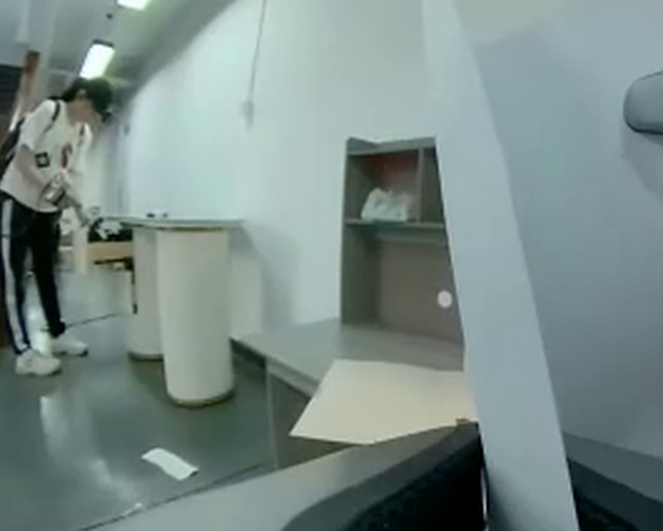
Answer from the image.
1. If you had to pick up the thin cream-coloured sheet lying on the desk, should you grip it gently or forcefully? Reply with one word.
Gently
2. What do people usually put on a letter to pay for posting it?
A postage stamp
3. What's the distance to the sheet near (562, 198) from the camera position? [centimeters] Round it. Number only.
13
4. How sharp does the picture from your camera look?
Slightly blurry
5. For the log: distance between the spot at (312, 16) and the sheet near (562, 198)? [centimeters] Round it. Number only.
189
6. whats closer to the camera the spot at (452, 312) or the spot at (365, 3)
spot at (452, 312)
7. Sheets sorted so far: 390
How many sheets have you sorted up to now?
I have sorted 390 sheets so far.
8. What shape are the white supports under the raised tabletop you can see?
They are shaped like upright cylinders.
